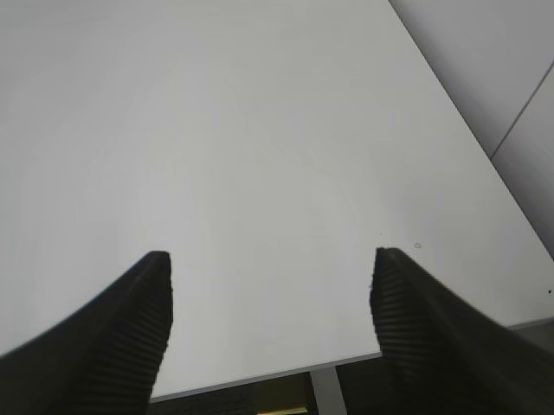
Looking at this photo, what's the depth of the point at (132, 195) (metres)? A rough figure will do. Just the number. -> 0.41
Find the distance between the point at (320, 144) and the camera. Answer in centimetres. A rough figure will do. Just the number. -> 46
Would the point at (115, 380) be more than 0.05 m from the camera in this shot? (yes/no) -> Yes.
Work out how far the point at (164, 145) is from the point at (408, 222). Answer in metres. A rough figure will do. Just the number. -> 0.26
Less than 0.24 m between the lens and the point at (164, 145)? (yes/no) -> No.
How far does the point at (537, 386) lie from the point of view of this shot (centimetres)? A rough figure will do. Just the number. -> 6
